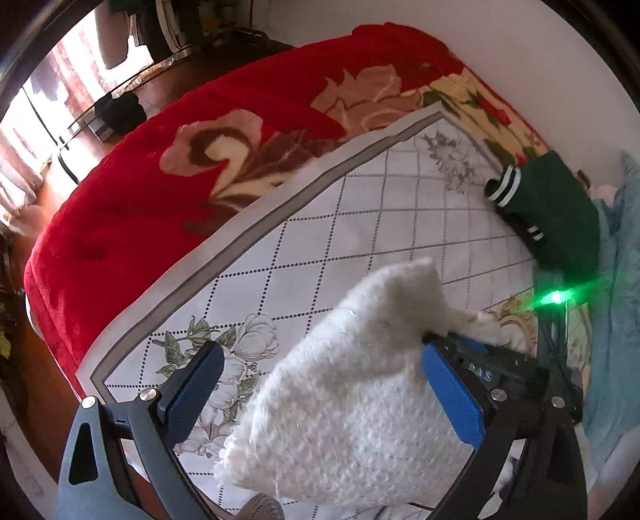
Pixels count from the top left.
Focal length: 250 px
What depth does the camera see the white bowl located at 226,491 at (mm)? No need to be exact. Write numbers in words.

not found

Which of the spot at 227,309 or the quilted sheet located at 360,224 is the shorter distance from the camera?

the spot at 227,309

At what distance from the camera does the spot at 129,157 appear (mm)? No need to be exact. Write numbers in words.

two hundred fifty-four millimetres

is there a red blanket here

yes

what is distance of the spot at 270,57 to the camera
(Unit: mm) No need to be exact. Write numbers in words.

three hundred twenty-eight millimetres

